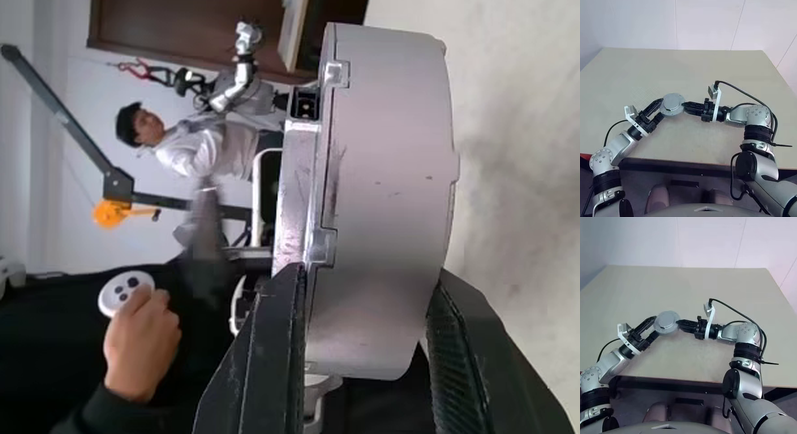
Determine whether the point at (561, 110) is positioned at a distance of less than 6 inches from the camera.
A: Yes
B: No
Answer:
B: No
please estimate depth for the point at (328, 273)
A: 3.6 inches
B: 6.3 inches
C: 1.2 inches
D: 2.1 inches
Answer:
A: 3.6 inches
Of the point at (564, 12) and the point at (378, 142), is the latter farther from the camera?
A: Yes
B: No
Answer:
B: No
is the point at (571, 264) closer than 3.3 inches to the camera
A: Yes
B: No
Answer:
B: No
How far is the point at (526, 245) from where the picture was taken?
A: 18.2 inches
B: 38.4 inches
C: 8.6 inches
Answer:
C: 8.6 inches
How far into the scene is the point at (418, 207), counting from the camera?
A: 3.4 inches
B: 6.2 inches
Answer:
A: 3.4 inches
